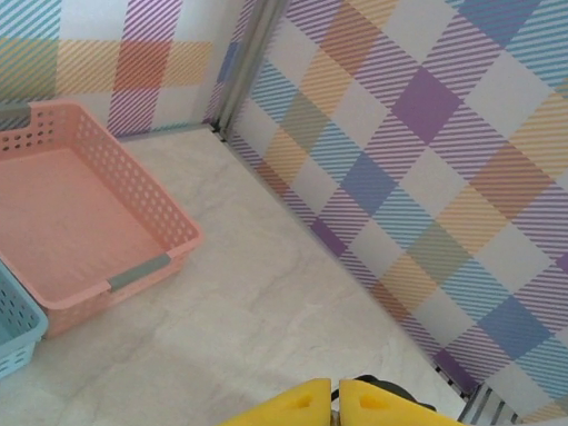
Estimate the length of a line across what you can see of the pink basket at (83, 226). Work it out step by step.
Actual size ~ 29.2 cm
Edges: (9, 107), (132, 294)
Size in the image = sqrt((132 - 9)**2 + (294 - 107)**2) = 224 px
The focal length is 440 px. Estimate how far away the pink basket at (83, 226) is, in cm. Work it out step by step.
Depth = focal length * actual size / size in the image = 440 * 29.2 / 224 = 57.4 cm
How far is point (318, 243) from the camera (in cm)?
81.3
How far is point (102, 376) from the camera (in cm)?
48.4
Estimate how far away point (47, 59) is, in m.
0.571
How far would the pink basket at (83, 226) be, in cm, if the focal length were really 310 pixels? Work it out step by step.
Depth = focal length * actual size / size in the image = 310 * 29.2 / 224 = 40.4 cm
